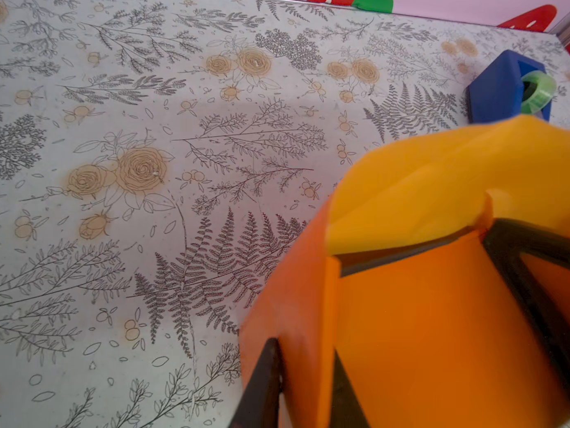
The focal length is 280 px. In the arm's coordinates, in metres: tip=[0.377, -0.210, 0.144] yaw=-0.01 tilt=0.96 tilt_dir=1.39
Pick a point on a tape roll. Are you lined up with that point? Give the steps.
Tape roll: at (542, 85)
Spot straight below the gripper: (297, 353)
Gap right in the picture ≈ 0.302 m
Gap up in the picture ≈ 0.244 m
Picture right, in the arm's axes = (cos(yaw), sin(yaw)) = (cos(-0.01), sin(-0.01)) = (1.000, -0.010)
Picture up, in the arm's axes = (-sin(yaw), cos(yaw)) = (0.010, 1.000)
Move = gap right × picture right + gap up × picture up = 0.302 × (1.000, -0.010) + 0.244 × (0.010, 1.000) = (0.304, 0.241) m
New position = tip + move = (0.377, -0.210) + (0.304, 0.241) = (0.681, 0.031) m
Distance to move = √(0.304² + 0.241²) = 0.388 m
Lined up (within 0.02 m)? 0.388 ≥ 0.02, so no
